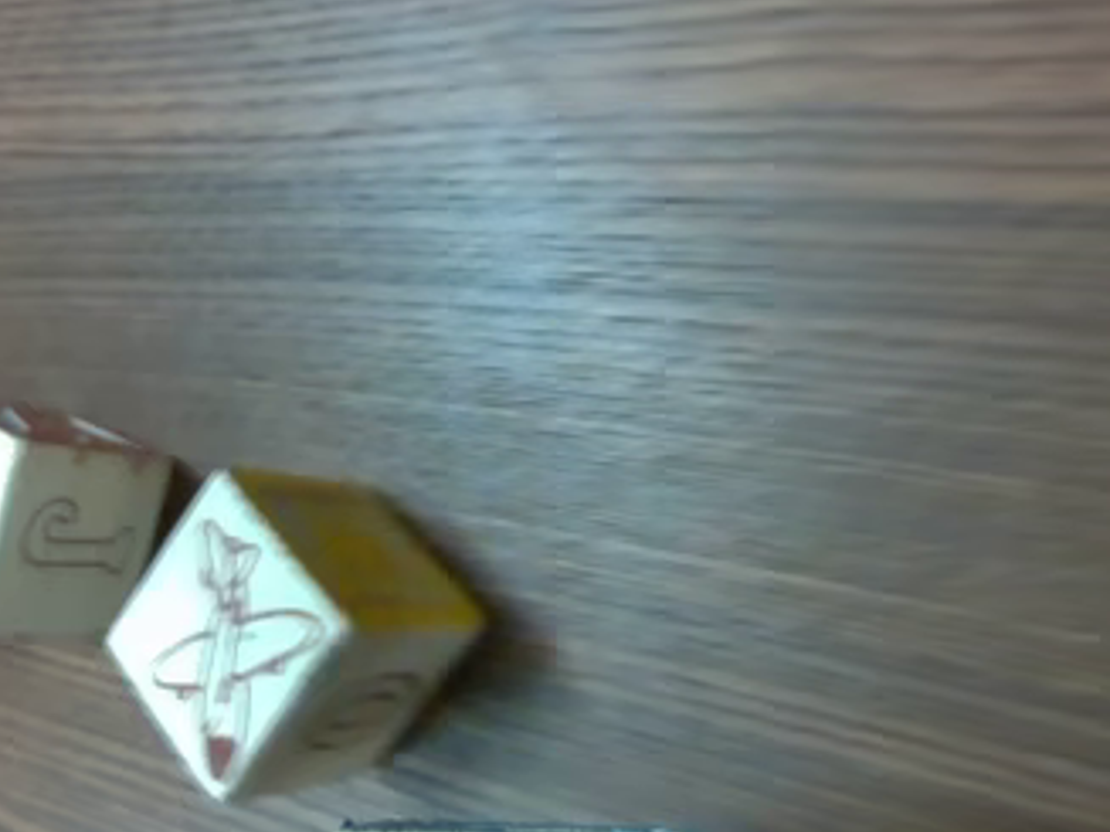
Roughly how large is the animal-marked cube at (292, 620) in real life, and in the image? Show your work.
True span ≈ 4.1 cm
Edges: (171, 742), (396, 516)
Span in the image = √((396 − 171)² + (742 − 516)²) = 319 px
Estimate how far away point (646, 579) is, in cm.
13.9
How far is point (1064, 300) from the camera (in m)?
0.117
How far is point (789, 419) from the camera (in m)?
0.131
